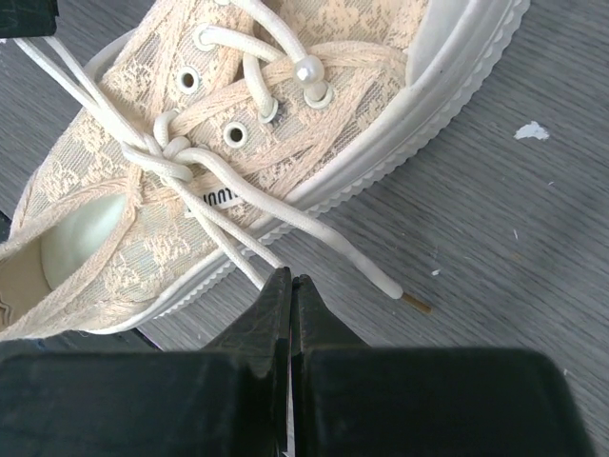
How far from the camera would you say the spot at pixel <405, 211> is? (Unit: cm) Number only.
16.8
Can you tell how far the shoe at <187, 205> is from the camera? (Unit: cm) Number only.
14.4
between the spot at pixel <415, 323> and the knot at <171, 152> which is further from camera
spot at pixel <415, 323>
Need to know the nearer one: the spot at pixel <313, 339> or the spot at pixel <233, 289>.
spot at pixel <313, 339>
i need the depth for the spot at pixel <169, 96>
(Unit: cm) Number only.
14.1
